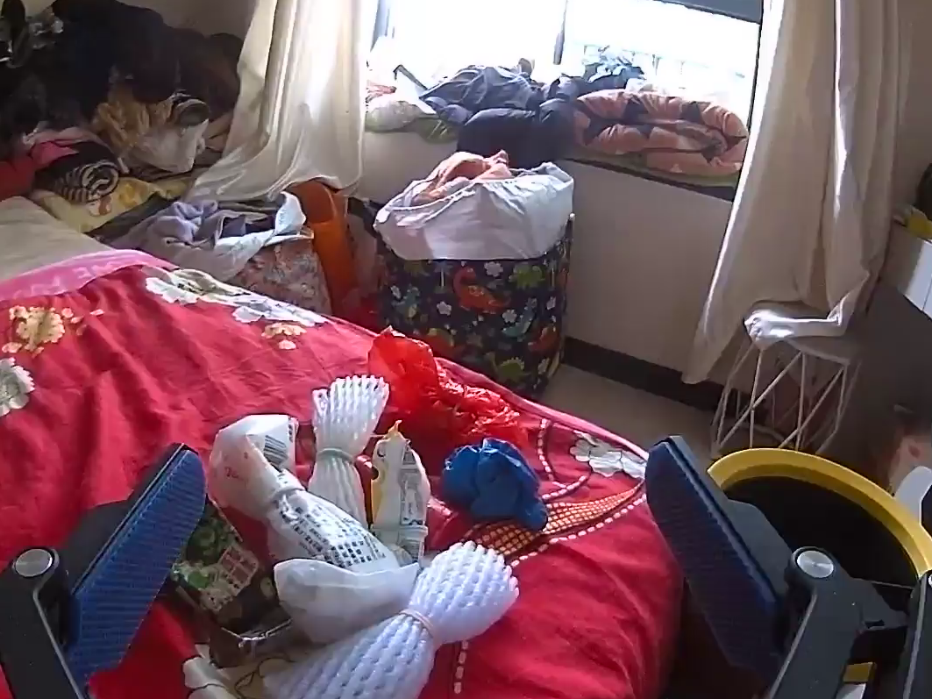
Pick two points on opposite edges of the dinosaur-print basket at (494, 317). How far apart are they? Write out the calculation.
Actual size ≈ 49.8 cm
Opposite edges: (380, 310), (565, 307)
Size in the image = √((565 - 380)² + (310 - 307)²) = 185 px
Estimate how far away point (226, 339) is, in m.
0.537
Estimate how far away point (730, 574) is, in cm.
7.0
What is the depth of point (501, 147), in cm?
152.1
